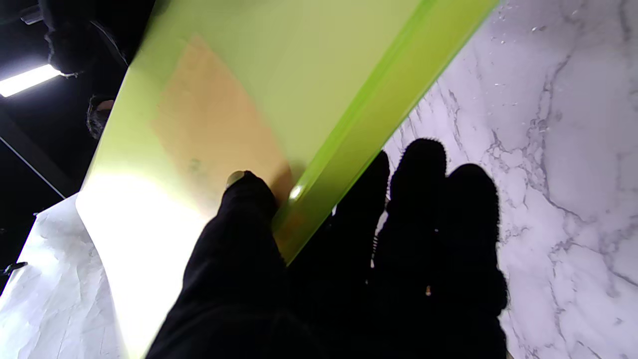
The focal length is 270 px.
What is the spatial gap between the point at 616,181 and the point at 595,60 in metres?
0.08

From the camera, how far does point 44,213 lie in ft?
3.08

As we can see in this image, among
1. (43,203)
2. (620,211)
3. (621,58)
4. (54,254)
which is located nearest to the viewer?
(621,58)

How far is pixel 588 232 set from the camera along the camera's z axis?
0.20 metres

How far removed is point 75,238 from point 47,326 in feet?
0.89

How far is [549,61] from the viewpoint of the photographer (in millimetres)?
183

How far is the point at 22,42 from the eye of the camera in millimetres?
2838

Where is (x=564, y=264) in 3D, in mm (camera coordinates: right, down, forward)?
(215, 63, 229)

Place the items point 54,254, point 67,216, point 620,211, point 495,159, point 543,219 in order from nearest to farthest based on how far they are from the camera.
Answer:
point 620,211 → point 543,219 → point 495,159 → point 54,254 → point 67,216

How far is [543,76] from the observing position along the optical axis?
7.54 inches

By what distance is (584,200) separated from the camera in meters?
0.19

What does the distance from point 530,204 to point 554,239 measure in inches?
1.35

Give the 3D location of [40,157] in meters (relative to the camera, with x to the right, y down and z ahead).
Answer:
(-2.538, -0.307, 2.490)

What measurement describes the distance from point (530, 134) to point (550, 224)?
0.08 meters

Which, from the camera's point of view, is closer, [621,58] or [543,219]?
[621,58]

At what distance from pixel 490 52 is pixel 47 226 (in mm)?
1247

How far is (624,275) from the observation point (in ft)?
0.60

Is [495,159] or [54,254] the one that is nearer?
[495,159]

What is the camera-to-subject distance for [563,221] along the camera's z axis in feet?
0.71

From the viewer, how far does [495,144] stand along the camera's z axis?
25.7 centimetres

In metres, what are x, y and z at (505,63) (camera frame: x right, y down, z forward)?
(0.154, -0.102, 0.216)

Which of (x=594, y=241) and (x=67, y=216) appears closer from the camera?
(x=594, y=241)

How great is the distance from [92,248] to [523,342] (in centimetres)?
99.2
